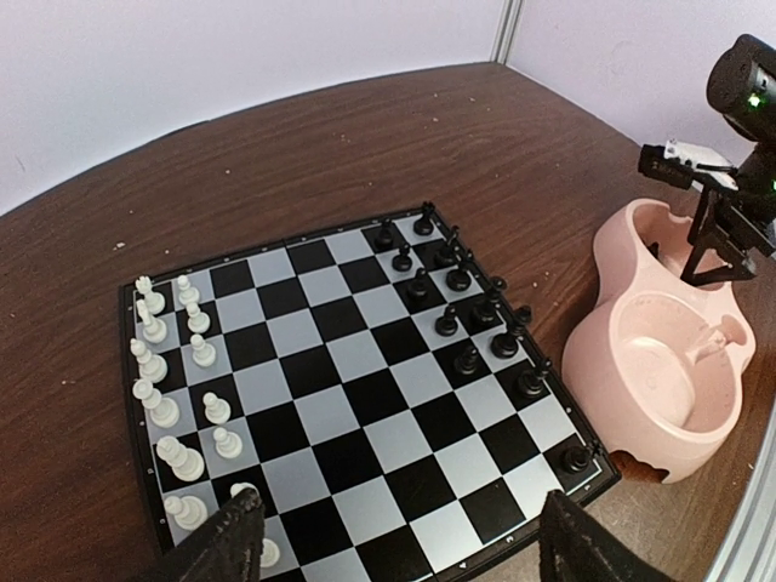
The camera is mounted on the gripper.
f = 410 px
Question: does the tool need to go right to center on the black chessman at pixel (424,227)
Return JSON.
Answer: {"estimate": true}

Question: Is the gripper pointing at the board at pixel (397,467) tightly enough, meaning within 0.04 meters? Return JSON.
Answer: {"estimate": false}

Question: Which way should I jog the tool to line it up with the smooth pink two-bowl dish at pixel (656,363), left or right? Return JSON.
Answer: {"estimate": "right"}

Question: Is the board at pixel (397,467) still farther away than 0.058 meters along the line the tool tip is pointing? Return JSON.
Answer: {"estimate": true}

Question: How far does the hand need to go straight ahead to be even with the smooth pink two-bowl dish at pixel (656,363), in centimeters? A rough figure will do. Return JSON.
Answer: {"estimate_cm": 19}

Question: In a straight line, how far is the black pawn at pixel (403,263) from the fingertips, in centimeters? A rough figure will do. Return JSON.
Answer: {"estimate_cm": 23}

